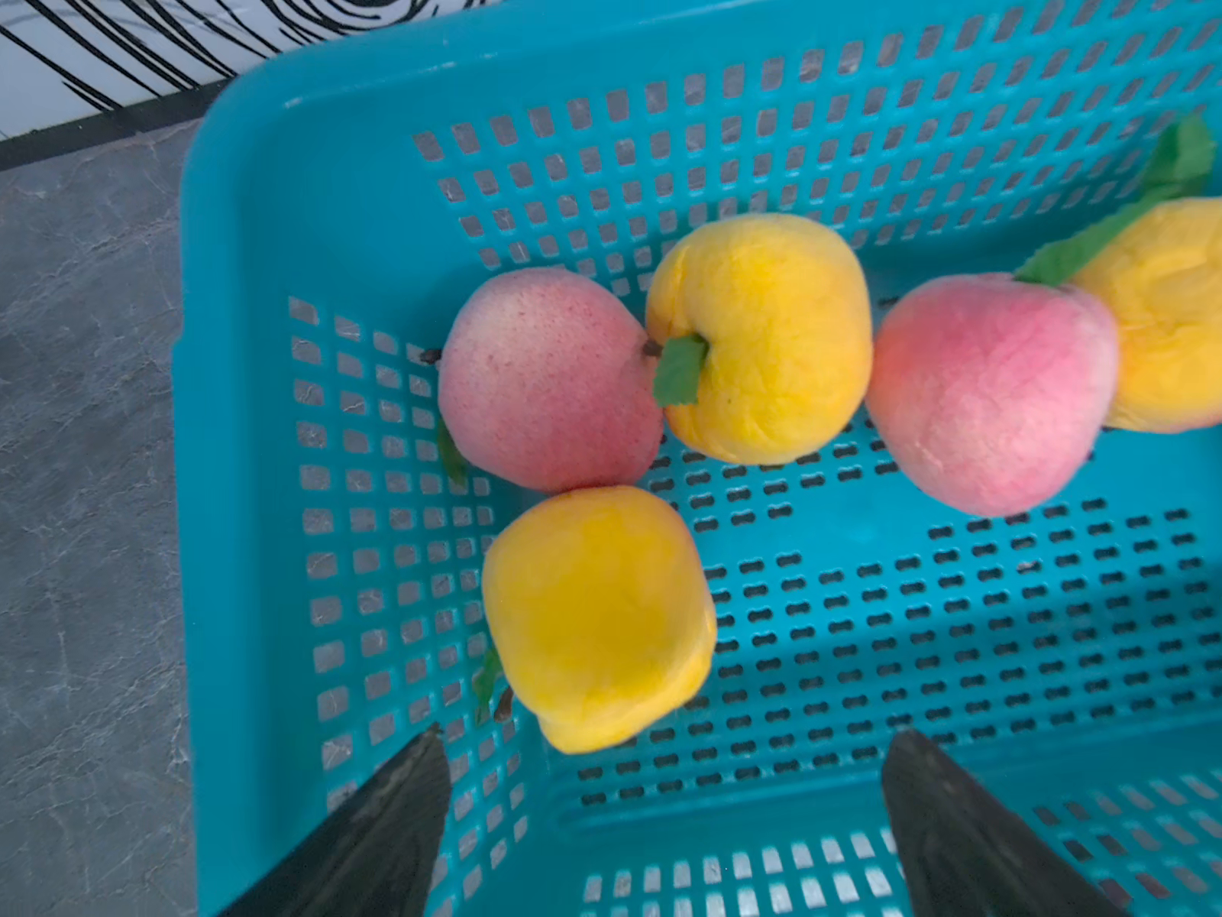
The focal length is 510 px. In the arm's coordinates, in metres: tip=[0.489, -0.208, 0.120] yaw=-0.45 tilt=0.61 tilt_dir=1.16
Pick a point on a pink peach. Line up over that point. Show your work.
Pink peach: at (992, 387)
Going straight down, the gripper lands at: (671, 683)
Error right in the picture ≈ 0.090 m
Error up in the picture ≈ 0.076 m
Picture right, in the arm's axes = (cos(yaw), sin(yaw)) = (cos(-0.45), sin(-0.45)) = (0.900, -0.435)
Picture up, in the arm's axes = (-sin(yaw), cos(yaw)) = (0.435, 0.900)
Move = error right × picture right + error up × picture up = 0.090 × (0.900, -0.435) + 0.076 × (0.435, 0.900) = (0.114, 0.029) m
Goal = tip + move = (0.489, -0.208) + (0.114, 0.029) = (0.603, -0.179) m
Length of the move = √(0.114² + 0.029²) = 0.118 m
Lined up before the move (within 0.02 m)? 0.118 ≥ 0.02, so no
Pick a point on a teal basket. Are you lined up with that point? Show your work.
Teal basket: at (1139, 647)
Going straight down, the gripper lands at: (671, 683)
Error right in the picture ≈ 0.178 m
Error up in the picture ≈ -0.002 m
Picture right, in the arm's axes = (cos(yaw), sin(yaw)) = (cos(-0.45), sin(-0.45)) = (0.900, -0.435)
Picture up, in the arm's axes = (-sin(yaw), cos(yaw)) = (0.435, 0.900)
Move = error right × picture right + error up × picture up = 0.178 × (0.900, -0.435) + (-0.002) × (0.435, 0.900) = (0.159, -0.079) m
Goal = tip + move = (0.489, -0.208) + (0.159, -0.079) = (0.648, -0.287) m
Length of the move = √(0.159² + (-0.079)²) = 0.178 m
Lined up (within 0.02 m)? 0.178 ≥ 0.02, so no
